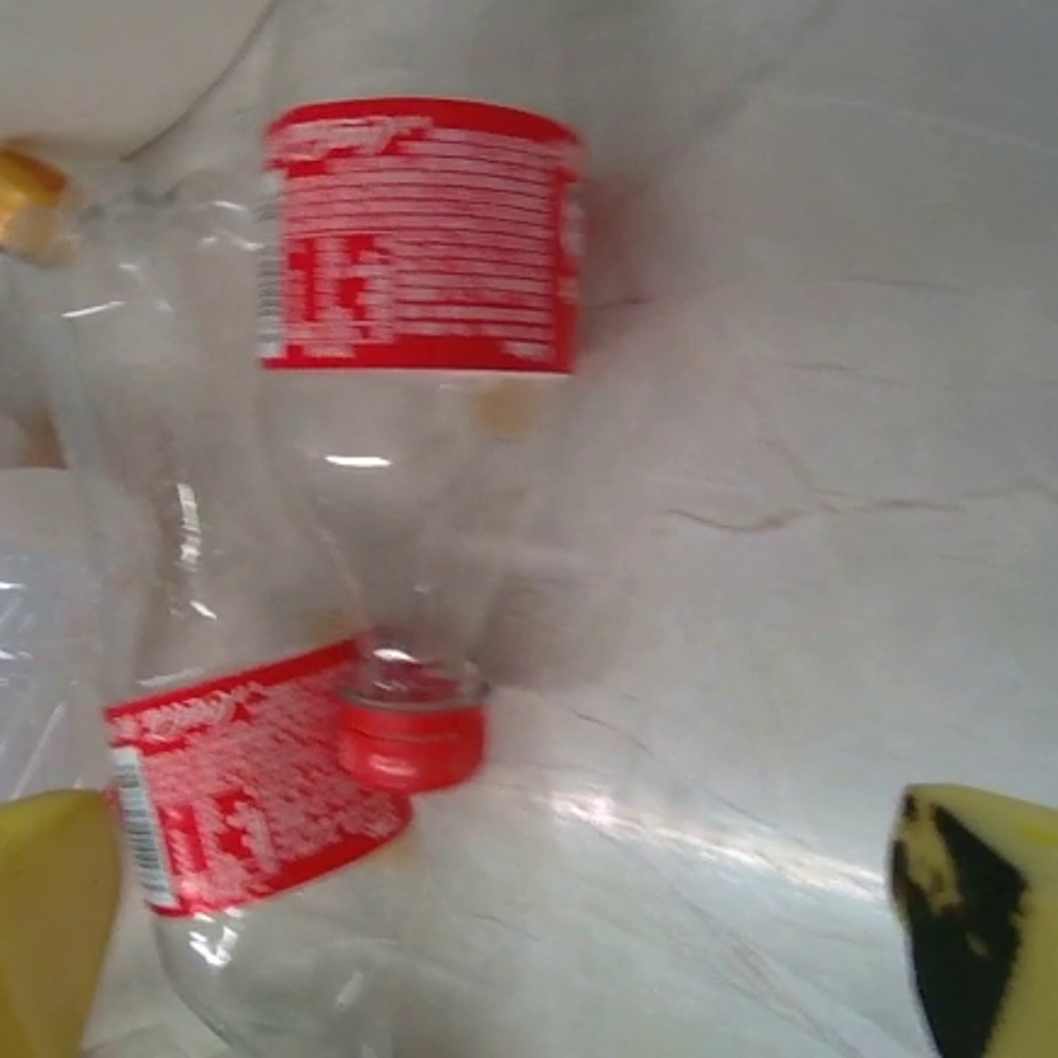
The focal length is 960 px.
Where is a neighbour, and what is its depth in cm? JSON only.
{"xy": [244, 803], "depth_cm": 19.4}
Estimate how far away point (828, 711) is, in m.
0.186
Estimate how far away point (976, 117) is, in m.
0.166
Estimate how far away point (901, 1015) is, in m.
0.182
